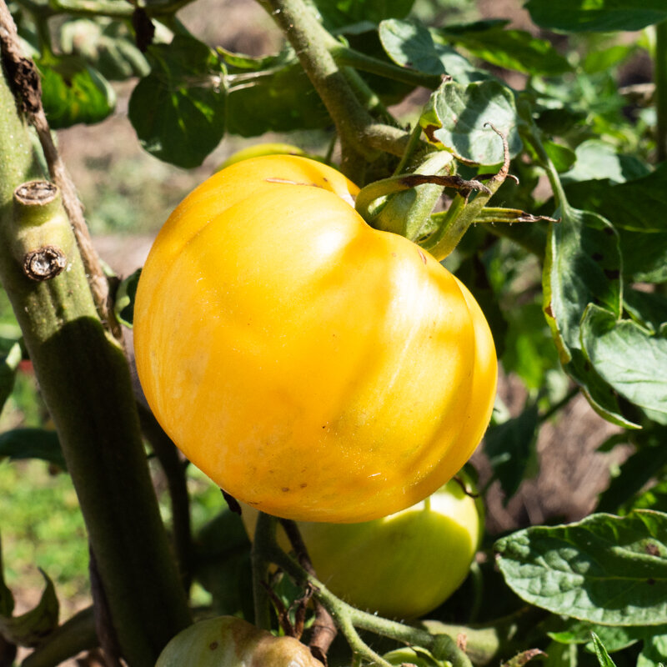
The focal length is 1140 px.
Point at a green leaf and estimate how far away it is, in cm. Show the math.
Pixel: (579, 288)
Edge pixels: (576, 209), (598, 413)
Apparent size = √((598 - 576)² + (413 - 209)²) = 205 px
Actual size ≈ 5.0 cm
Distance from the camera = focal length · actual size / apparent size = 1140 · 5.0 / 205 = 27.8 cm
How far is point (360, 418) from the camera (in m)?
0.226
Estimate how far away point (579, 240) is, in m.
0.283
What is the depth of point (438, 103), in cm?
24.8
